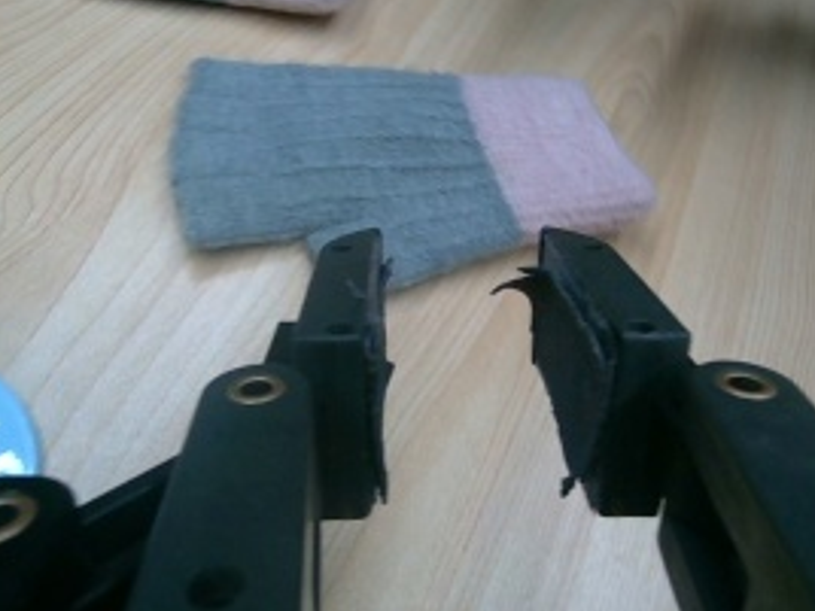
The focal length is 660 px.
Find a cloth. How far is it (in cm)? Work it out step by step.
Pixel: (320, 153)
Endpoints: (174, 167), (651, 191)
Span in pixels = √((651 − 174)² + (191 − 167)²) = 478 px
True span ≈ 16.1 cm
Depth = focal length × true span / span in pixels = 660 × 16.1 / 478 = 22.2 cm
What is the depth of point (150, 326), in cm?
18.3
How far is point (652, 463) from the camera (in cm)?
8.1
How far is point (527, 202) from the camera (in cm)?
22.3
